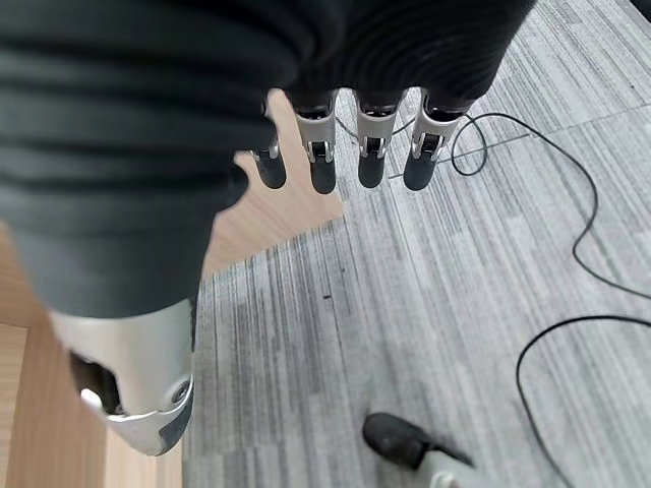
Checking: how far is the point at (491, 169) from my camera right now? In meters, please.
0.693 meters

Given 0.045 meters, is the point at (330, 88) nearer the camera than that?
no

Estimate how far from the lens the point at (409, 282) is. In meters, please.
0.653 meters

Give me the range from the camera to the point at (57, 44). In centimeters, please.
3.7 centimeters

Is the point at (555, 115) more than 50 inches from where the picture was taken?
no

